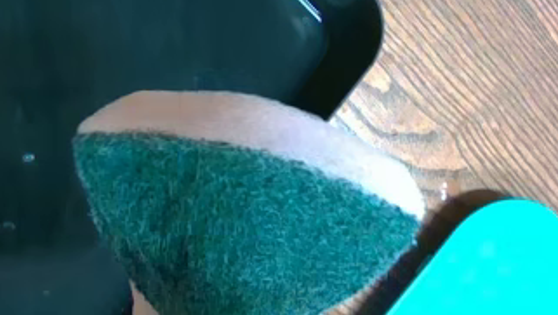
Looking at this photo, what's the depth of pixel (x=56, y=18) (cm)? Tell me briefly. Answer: From the lens, pixel (x=56, y=18) is about 23.9 cm away.
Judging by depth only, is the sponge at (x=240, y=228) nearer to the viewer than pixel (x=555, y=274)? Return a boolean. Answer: true
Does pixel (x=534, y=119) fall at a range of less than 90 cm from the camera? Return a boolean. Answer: true
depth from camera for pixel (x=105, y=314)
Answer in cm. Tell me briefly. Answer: Pixel (x=105, y=314) lies at roughly 25.8 cm from the camera.
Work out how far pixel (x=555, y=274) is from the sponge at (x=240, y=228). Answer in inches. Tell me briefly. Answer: The Euclidean distance from pixel (x=555, y=274) to the sponge at (x=240, y=228) measures 13.0 in.
